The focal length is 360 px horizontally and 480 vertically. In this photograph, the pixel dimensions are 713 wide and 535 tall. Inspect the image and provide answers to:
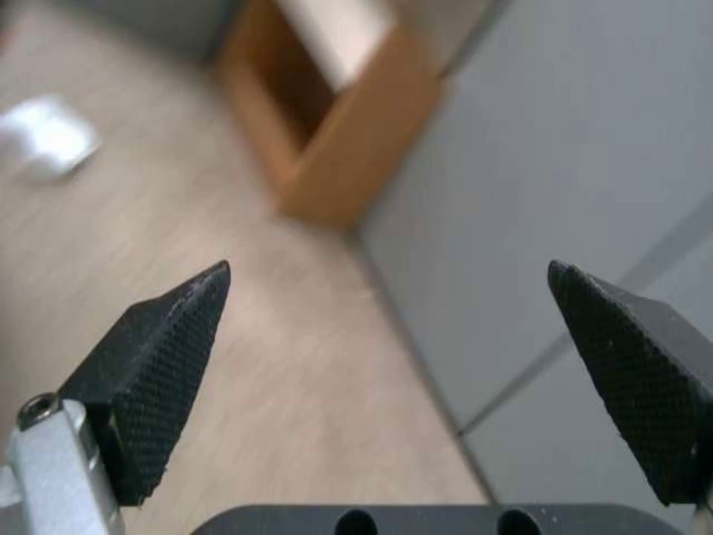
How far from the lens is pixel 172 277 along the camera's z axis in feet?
1.599
